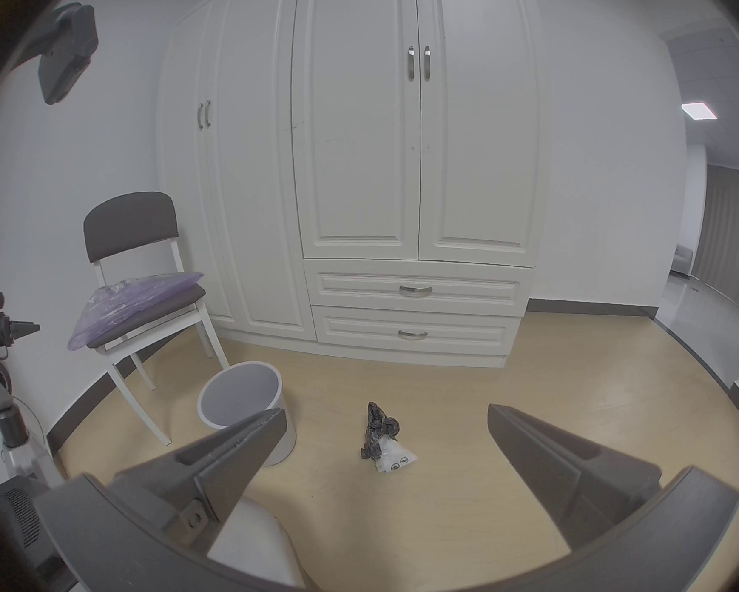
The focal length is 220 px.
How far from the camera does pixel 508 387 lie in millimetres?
714

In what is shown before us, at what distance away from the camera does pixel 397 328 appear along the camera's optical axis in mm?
815

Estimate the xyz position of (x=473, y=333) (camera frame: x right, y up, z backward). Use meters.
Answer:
(0.383, -0.136, -0.755)

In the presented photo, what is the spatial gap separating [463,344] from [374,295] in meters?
0.387

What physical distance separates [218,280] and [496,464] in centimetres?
126.0

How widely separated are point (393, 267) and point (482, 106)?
56.0 cm

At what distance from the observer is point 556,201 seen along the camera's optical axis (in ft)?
2.994

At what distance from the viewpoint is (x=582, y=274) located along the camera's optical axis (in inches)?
40.21

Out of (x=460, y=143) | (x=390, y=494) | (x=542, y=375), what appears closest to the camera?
(x=390, y=494)

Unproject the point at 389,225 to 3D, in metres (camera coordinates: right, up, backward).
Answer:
(0.060, 0.216, -0.662)

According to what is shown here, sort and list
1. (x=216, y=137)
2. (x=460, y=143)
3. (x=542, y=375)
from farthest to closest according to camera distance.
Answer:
(x=542, y=375) > (x=216, y=137) > (x=460, y=143)

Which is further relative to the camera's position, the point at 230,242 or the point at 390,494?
the point at 230,242

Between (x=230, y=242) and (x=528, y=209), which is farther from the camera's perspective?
(x=230, y=242)

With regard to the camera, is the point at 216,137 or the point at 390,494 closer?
the point at 390,494

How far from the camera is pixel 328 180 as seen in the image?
638 mm

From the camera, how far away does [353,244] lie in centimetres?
70.9

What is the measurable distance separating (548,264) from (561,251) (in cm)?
11.1

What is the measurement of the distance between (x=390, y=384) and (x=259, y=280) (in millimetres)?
665

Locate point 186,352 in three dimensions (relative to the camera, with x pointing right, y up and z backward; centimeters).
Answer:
(-100.0, -29.6, -97.9)

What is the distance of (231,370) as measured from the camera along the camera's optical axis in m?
0.554

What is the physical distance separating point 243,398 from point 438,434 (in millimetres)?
609

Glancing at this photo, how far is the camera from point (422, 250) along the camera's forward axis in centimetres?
67.4

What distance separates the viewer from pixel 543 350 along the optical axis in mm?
873
